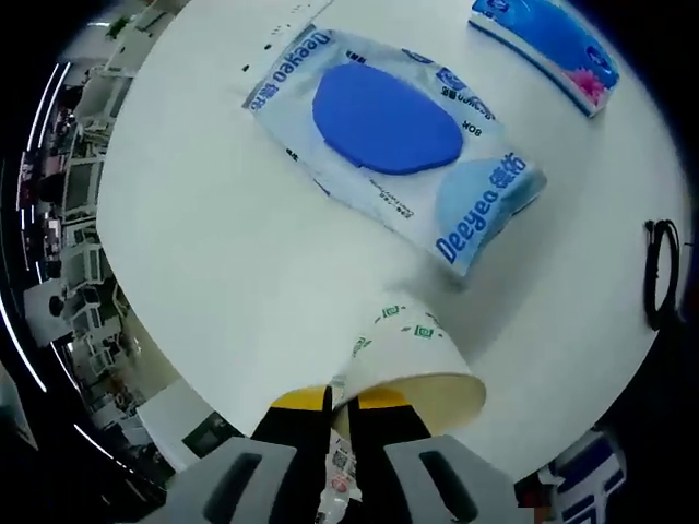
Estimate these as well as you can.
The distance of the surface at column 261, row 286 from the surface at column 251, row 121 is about 0.16 metres.
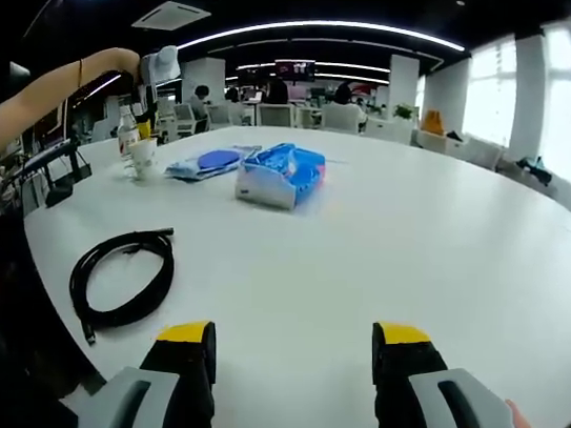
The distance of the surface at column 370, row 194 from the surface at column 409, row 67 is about 5.43 metres.
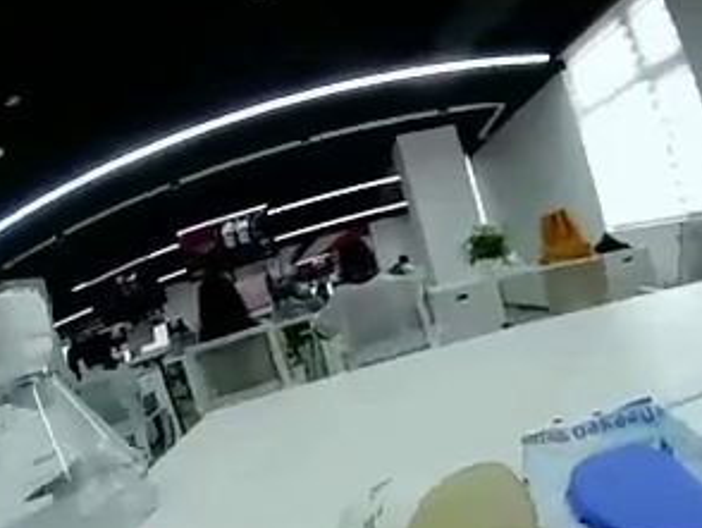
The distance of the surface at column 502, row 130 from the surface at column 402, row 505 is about 5.99 metres.
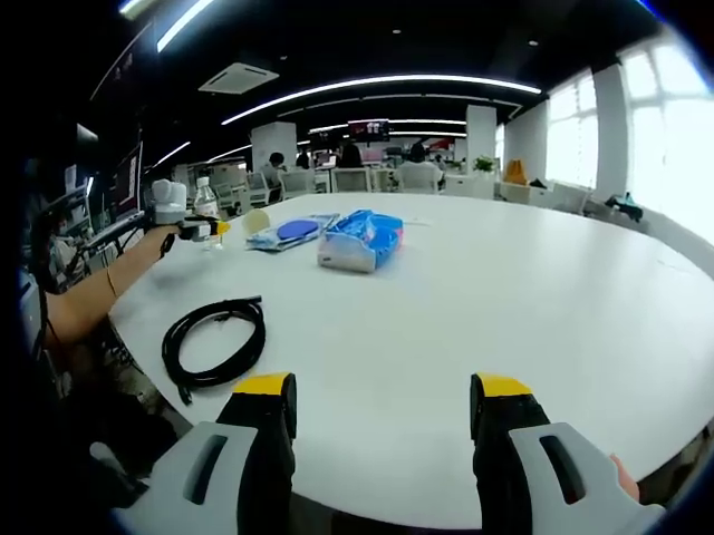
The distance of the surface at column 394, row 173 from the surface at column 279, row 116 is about 3.74 metres.
